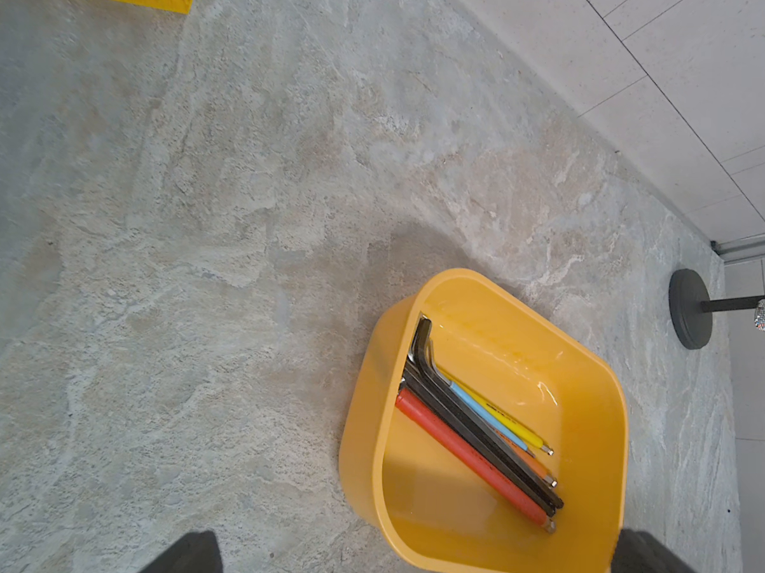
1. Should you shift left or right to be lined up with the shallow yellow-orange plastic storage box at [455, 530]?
right
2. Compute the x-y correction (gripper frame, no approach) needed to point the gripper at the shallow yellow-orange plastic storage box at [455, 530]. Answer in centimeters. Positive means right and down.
[2.7, 18.9]
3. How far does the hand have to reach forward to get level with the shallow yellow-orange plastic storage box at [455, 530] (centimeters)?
14.5
